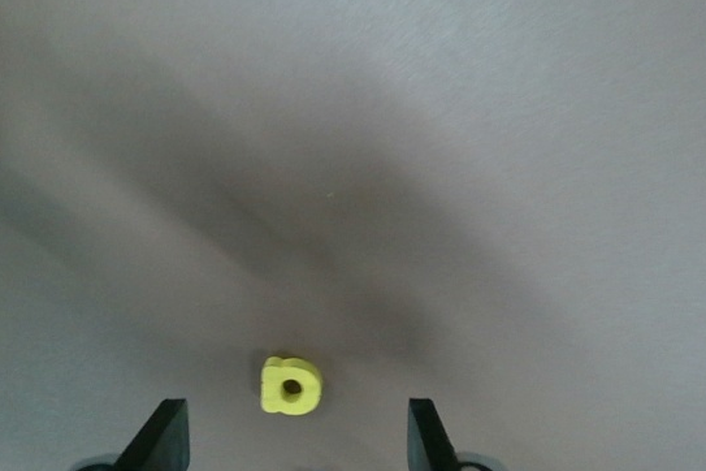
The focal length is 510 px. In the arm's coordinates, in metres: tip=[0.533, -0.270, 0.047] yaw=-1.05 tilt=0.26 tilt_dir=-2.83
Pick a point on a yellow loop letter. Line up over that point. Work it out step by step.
Yellow loop letter: at (291, 385)
Going straight down, the gripper lands at: (310, 335)
Error right in the image ≈ -0.009 m
Error up in the image ≈ -0.025 m
Image right, in the arm's axes = (cos(yaw), sin(yaw)) = (cos(-1.05), sin(-1.05)) = (0.498, -0.867)
Image up, in the arm's axes = (-sin(yaw), cos(yaw)) = (0.867, 0.498)
Move = error right × image right + error up × image up = -0.009 × (0.498, -0.867) + (-0.025) × (0.867, 0.498) = (-0.026, -0.005) m
Goal = tip + move = (0.533, -0.270) + (-0.026, -0.005) = (0.507, -0.275) m
Distance to move = √((-0.026)² + (-0.005)²) = 0.026 m
Lined up before moving (within 0.02 m)? 0.026 ≥ 0.02, so no
